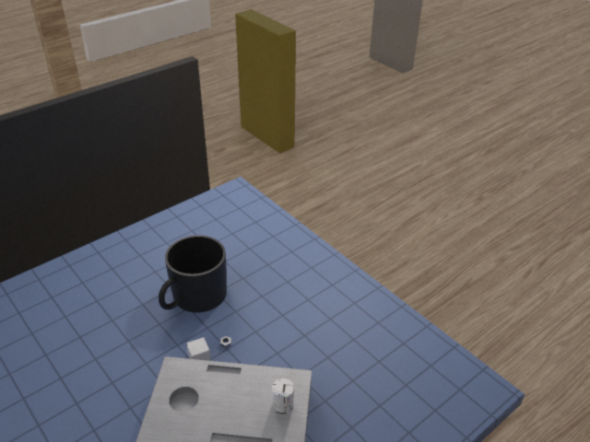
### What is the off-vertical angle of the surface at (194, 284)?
1°.

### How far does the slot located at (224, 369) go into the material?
0.5cm.

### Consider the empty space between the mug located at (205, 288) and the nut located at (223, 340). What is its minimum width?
6.9cm.

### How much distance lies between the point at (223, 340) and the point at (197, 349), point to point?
5.5cm.

